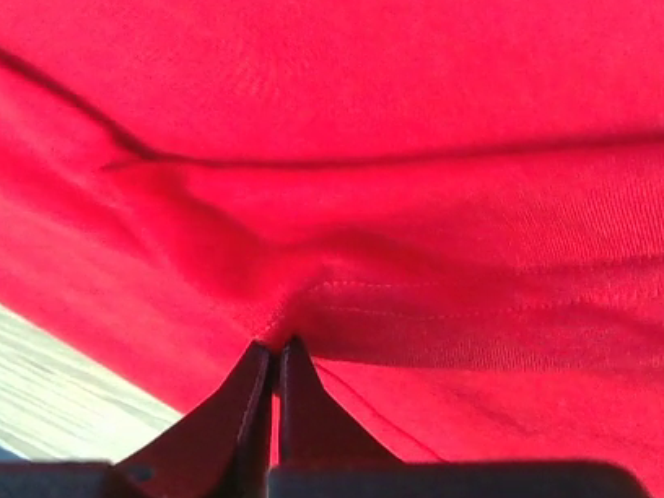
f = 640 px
- what's the real distance the spot at pixel (318, 207) to the spot at pixel (54, 93)
Report lengths in centimetres.
- 7.4 cm.
- Report the point-to-point distance between the spot at pixel (157, 283) and the spot at pixel (145, 126). Report lengths in centimetres.
- 5.2 cm.
- How far into the scene is the spot at pixel (145, 126), counting from the camera? Report lengths in centimetres.
- 15.4 cm.
